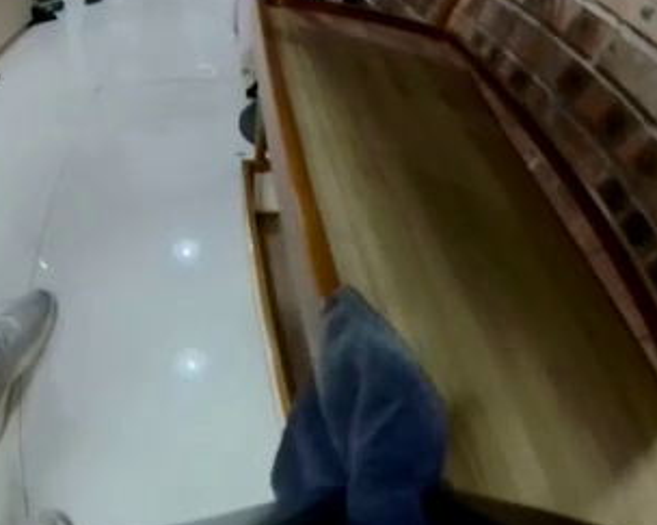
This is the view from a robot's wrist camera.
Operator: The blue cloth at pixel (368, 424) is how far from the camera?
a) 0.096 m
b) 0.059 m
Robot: a
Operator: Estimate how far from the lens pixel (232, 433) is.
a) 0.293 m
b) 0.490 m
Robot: b
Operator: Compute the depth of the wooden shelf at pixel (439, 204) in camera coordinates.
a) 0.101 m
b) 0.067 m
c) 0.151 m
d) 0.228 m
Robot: d
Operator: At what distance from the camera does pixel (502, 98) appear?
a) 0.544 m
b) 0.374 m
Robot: b
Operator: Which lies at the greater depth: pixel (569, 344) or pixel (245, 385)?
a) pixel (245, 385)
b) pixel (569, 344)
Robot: a
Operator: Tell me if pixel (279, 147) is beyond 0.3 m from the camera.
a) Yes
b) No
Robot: b
